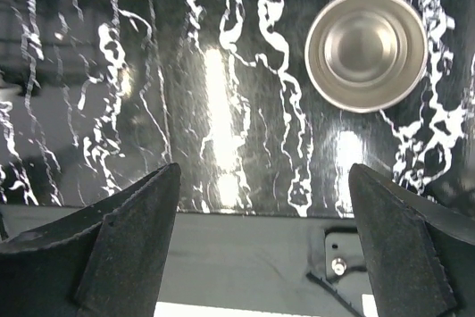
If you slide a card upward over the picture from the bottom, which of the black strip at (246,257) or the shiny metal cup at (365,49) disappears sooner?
The black strip.
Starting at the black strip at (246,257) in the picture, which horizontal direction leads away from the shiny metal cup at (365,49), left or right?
Left.
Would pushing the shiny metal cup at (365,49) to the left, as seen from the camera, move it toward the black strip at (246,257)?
Yes.
